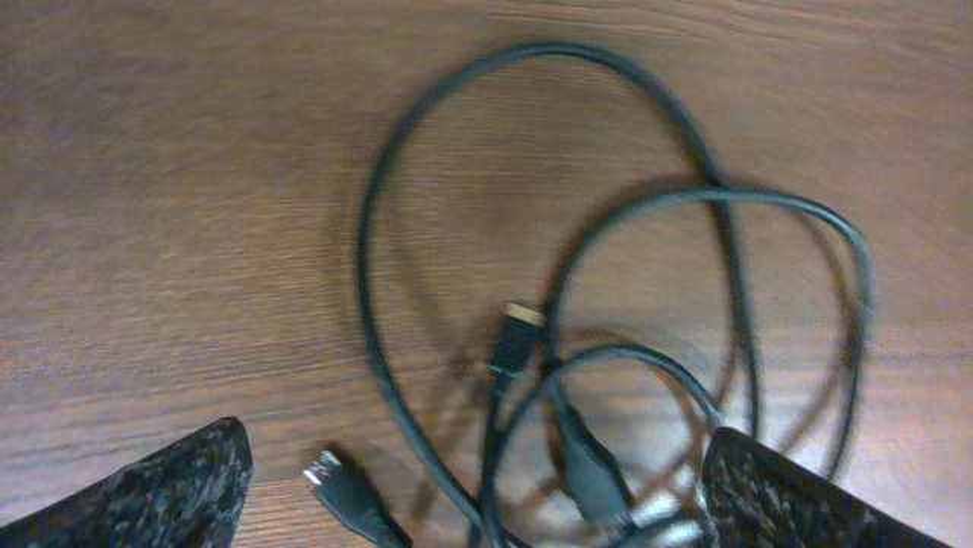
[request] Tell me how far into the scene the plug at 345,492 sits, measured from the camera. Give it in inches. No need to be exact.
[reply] 7 inches
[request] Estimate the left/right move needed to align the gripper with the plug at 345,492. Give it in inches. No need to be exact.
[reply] 2 inches to the left
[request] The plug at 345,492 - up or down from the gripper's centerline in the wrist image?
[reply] down
